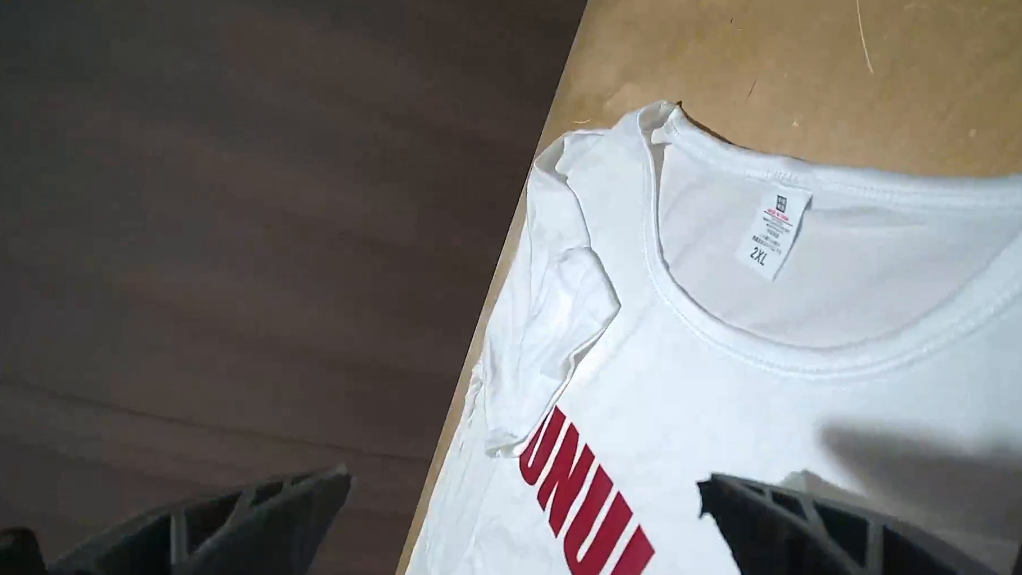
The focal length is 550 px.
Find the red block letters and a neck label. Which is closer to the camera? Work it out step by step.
Red block letters: pixel (599, 565), depth ≈ 26.3 cm
Neck label: pixel (773, 235), depth ≈ 20.4 cm
Comparison: 20.4 < 26.3
Closer: neck label
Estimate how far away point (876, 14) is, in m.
0.174
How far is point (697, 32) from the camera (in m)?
0.280
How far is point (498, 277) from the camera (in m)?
0.498
